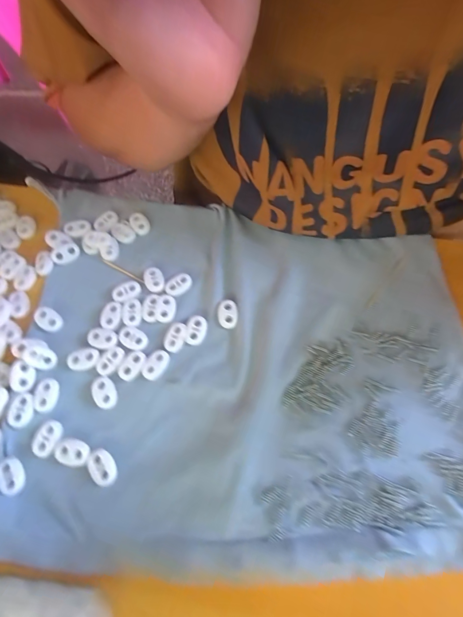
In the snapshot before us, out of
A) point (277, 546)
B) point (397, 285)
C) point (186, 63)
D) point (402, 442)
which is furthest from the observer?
point (397, 285)

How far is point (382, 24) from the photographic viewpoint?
163 millimetres

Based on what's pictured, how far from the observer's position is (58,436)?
21.0 centimetres

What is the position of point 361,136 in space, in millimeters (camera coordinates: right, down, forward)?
(84, -111, 203)

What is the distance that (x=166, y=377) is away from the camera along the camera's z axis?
223 millimetres

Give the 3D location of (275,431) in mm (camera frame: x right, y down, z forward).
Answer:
(29, 82, 209)

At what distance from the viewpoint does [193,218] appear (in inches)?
10.99

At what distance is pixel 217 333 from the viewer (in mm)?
237

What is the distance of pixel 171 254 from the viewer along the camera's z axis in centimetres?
26.5

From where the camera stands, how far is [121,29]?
114mm

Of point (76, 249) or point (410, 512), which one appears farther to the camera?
point (76, 249)

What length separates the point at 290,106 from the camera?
19.8 cm

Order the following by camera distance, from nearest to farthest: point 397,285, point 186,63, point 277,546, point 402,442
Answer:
point 186,63
point 277,546
point 402,442
point 397,285

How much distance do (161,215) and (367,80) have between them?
17.8 cm

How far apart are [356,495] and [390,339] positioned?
10.7cm

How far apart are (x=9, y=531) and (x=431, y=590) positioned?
10.07 inches

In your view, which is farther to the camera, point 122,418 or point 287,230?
point 287,230

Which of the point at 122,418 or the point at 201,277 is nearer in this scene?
the point at 122,418

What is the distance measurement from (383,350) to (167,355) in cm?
15.8

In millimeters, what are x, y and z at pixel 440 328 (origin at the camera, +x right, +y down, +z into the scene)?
(156, 15, 235)

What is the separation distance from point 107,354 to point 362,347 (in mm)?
187

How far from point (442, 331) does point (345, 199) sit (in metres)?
0.122

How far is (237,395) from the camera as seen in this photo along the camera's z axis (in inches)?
8.54
